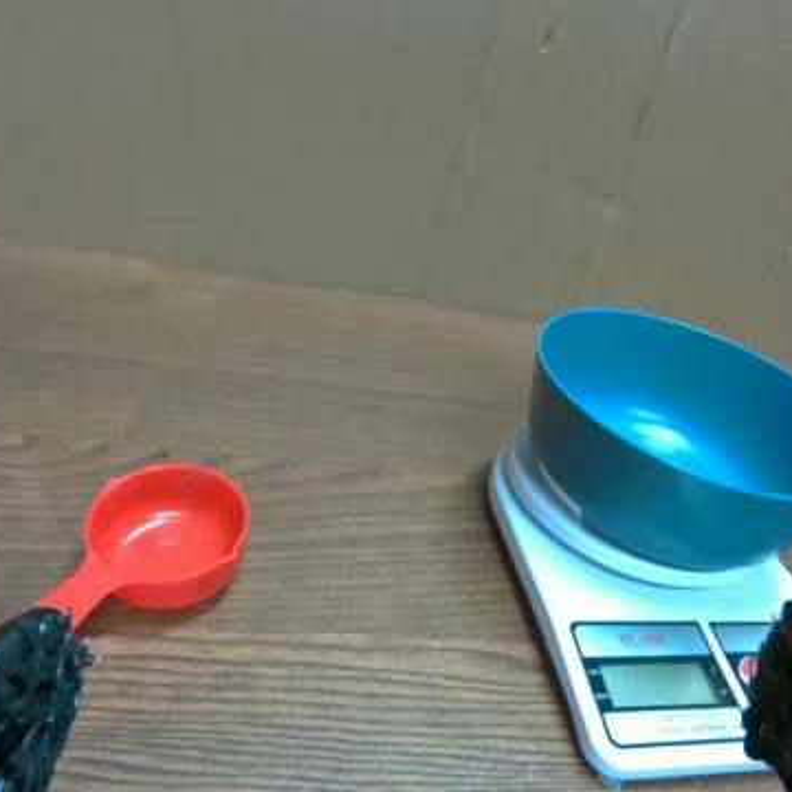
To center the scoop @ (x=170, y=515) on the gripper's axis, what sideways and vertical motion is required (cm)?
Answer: 11.5 to the left, then 11.3 down
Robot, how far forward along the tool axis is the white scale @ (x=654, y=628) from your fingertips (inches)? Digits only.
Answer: 6.8
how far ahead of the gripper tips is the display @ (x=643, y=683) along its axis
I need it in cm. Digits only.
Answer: 14.3
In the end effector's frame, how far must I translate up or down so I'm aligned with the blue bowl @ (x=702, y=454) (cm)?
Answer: 14.4 down
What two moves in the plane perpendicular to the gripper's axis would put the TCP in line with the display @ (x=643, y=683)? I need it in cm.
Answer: 8.9 to the right, then 16.4 down
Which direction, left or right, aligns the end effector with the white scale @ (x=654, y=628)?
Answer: right
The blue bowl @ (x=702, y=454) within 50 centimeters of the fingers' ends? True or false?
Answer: true
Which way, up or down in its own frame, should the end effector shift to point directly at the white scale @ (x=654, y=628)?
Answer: down
